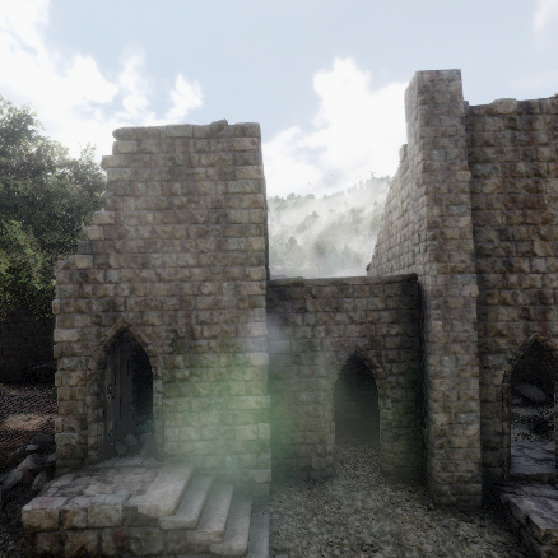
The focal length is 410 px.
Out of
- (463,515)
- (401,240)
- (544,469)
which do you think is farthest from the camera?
(401,240)

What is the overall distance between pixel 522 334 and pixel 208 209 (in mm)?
9980

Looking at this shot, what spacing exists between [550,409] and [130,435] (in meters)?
18.7

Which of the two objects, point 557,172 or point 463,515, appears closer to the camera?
point 463,515

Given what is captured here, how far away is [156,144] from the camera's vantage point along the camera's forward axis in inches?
476

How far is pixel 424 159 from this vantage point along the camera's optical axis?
11.9m

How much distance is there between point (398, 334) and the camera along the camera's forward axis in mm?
12869

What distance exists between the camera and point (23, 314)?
25.3 m

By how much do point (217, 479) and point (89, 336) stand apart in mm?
5477

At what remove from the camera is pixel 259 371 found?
38.3 feet

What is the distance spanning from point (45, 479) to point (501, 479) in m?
13.0

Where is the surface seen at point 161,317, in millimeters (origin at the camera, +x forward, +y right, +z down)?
(11765, -3390, 1139)

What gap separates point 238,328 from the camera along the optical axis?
11.8m

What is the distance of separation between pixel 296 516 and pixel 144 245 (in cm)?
870

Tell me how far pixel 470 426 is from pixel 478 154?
7998mm

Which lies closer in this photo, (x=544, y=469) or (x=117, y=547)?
(x=117, y=547)

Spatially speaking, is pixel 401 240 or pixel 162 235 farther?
pixel 401 240

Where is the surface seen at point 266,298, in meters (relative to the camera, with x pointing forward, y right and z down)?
(12.93, -0.38, 0.65)

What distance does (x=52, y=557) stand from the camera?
9.10m

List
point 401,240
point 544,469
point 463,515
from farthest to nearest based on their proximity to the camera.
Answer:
point 401,240 → point 544,469 → point 463,515

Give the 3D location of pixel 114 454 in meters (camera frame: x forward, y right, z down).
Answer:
(12.05, -4.91, 5.24)

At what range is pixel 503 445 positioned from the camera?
1165cm

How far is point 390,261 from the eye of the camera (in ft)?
57.1
